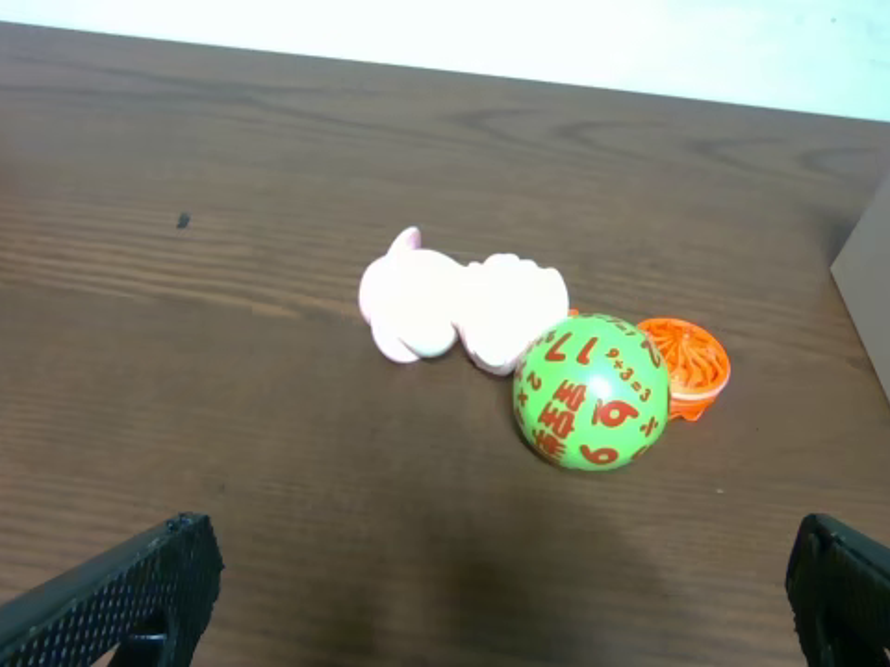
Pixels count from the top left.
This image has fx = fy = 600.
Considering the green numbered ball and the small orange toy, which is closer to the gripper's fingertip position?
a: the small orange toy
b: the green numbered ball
b
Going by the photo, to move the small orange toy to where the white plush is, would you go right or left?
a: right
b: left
b
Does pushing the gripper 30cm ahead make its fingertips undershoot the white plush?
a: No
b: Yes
a
